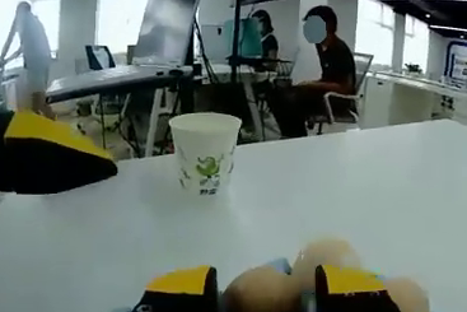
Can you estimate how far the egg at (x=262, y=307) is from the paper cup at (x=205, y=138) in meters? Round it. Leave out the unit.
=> 0.17
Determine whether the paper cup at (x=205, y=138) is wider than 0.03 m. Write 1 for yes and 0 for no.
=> 1
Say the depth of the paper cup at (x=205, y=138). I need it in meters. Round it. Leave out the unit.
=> 0.24
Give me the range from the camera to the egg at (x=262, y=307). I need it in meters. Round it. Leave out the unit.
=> 0.10
